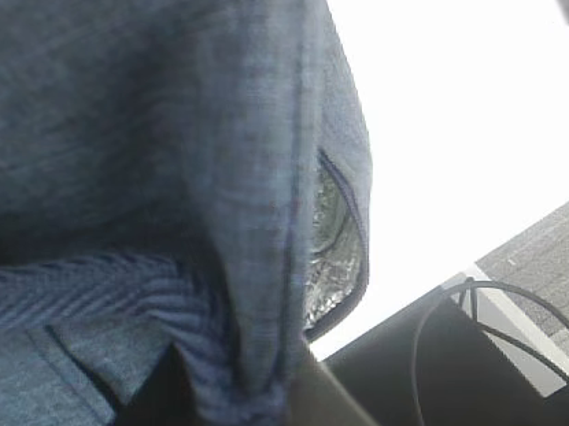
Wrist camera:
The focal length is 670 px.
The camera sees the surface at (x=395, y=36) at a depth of 32.5 cm.
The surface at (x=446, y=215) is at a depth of 36.0 cm.
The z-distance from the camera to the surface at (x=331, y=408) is 8.6 cm.
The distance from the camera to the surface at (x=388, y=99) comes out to 33.1 cm.
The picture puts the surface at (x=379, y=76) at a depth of 32.6 cm.
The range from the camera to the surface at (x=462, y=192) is 36.1 cm.
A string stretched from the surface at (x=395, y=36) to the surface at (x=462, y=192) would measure 9.1 cm.
